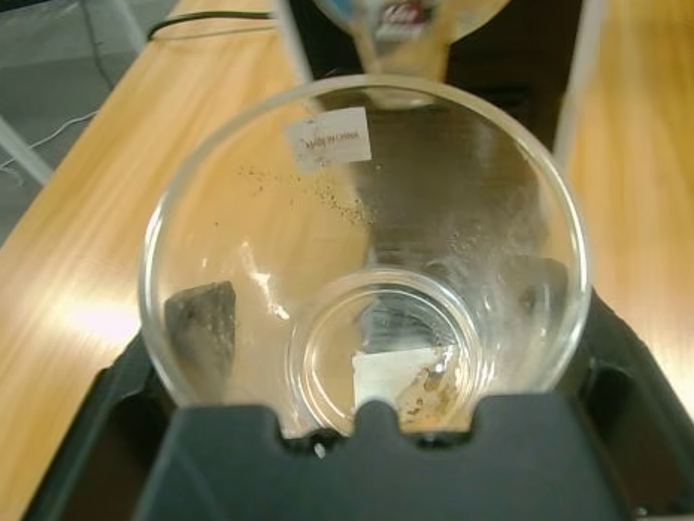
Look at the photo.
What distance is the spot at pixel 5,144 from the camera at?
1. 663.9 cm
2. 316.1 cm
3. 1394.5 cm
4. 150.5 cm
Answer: 4.
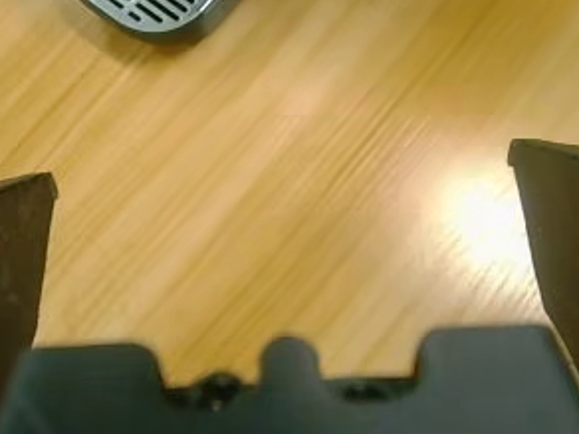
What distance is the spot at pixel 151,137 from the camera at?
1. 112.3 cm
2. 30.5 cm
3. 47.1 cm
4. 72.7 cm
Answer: 2.
